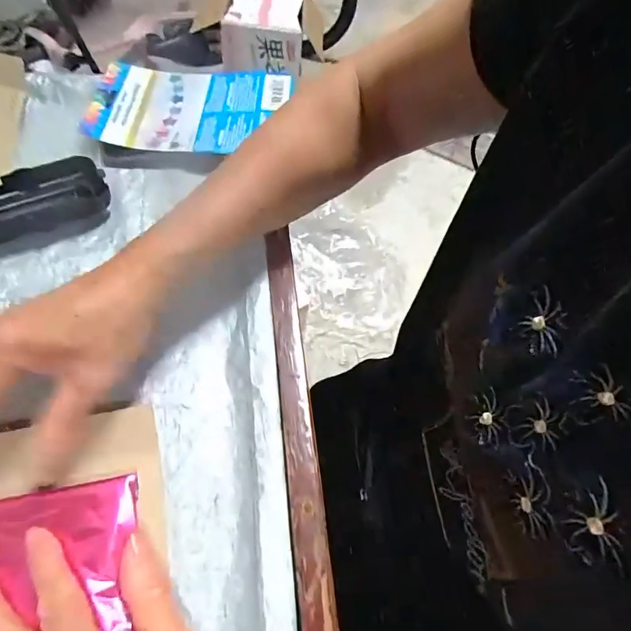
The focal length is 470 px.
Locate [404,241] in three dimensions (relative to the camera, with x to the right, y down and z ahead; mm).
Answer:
(272, -225, 1420)

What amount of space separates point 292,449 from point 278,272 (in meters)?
0.137

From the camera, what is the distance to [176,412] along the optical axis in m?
0.316

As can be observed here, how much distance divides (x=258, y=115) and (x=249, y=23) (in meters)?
1.103

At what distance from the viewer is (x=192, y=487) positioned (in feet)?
0.958

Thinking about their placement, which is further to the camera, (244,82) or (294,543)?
(244,82)

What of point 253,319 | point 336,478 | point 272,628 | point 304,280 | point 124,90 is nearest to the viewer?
point 272,628

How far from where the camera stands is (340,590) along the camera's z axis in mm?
356

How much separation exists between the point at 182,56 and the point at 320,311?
102.7 centimetres

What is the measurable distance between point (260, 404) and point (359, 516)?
13.7 centimetres

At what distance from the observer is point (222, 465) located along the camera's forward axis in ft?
0.988

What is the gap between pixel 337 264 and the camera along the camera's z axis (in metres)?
1.246

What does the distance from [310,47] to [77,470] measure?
1.704m

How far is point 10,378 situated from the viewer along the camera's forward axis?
0.808 feet

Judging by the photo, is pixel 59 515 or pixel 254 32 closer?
pixel 59 515

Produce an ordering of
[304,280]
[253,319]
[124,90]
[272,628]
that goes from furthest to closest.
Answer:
1. [304,280]
2. [124,90]
3. [253,319]
4. [272,628]

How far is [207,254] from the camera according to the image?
30.6cm

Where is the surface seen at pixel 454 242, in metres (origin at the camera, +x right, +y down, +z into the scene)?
(0.097, -0.051, 0.324)

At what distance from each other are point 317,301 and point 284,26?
93.6cm

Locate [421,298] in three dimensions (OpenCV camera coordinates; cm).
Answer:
(8.1, -1.3, 35.8)

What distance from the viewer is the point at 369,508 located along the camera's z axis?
1.225 feet

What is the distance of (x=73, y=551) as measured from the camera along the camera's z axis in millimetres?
268

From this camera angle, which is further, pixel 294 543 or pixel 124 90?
pixel 124 90
